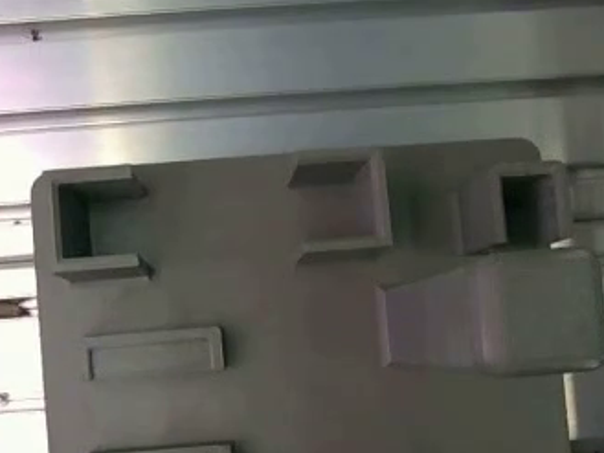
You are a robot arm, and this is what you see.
As far as I can tell, pixel (228, 331) is 298 millimeters from the camera.
The camera sees the ribbed aluminium table at (296, 19) at a depth of 331 millimeters.
The z-distance from the camera to the grey fixture plate at (296, 367) is 299 millimeters.
